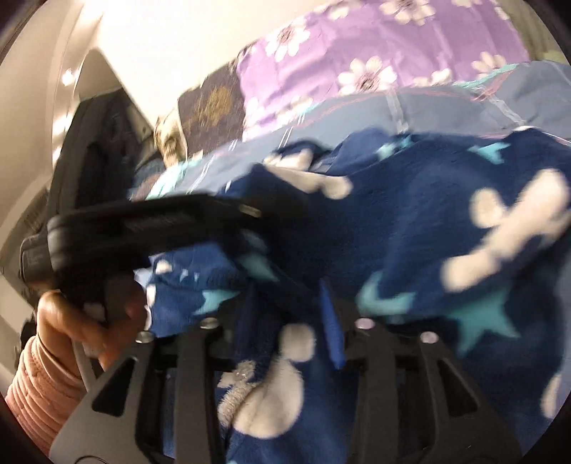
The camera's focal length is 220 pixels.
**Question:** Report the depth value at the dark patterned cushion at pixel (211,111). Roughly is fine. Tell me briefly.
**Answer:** Approximately 105 centimetres.

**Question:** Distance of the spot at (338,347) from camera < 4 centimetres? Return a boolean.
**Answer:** False

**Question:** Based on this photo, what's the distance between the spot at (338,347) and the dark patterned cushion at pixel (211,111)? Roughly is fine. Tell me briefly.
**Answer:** About 127 centimetres.

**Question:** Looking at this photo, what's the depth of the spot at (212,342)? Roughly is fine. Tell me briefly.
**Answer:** Roughly 7 centimetres from the viewpoint.

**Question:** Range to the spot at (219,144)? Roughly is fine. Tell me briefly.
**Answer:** 107 centimetres, roughly.

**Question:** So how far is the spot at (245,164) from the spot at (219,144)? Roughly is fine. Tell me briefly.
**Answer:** Roughly 59 centimetres in a straight line.

